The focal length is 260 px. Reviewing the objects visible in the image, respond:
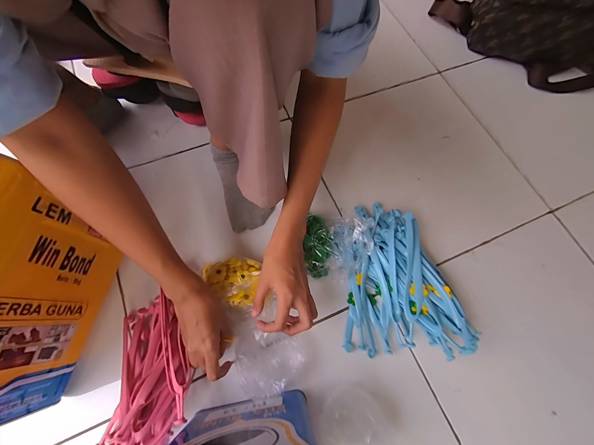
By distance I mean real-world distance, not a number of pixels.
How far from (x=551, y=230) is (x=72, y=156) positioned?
2.569 ft

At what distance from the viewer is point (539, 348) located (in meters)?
0.62

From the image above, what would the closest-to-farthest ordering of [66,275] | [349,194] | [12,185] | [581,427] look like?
1. [12,185]
2. [66,275]
3. [349,194]
4. [581,427]

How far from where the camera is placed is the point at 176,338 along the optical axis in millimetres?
368

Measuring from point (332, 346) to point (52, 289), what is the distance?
0.38 m

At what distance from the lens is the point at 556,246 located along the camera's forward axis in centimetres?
52.5

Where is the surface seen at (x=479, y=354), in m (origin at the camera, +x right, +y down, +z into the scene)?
(0.522, 0.378, 0.738)

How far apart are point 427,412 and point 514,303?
0.45 metres

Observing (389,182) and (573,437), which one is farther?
(573,437)

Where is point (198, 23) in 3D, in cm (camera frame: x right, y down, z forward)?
(-6.2, -12.5, 16.2)

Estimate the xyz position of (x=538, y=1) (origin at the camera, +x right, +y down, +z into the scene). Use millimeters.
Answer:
(485, -445, 520)

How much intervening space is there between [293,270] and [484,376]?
29.75 inches

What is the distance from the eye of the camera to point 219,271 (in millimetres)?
389

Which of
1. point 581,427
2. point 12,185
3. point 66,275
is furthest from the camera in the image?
point 581,427

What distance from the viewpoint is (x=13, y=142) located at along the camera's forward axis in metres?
0.21

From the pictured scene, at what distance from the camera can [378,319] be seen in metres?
0.42

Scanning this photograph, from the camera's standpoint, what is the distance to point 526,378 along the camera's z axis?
0.65 meters

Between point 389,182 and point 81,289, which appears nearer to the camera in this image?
point 81,289

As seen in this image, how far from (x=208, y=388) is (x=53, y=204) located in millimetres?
315

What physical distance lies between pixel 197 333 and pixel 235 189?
0.778 feet

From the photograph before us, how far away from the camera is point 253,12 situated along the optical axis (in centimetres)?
14.8

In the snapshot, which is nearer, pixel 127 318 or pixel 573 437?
pixel 127 318

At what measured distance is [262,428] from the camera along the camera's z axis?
0.877 feet
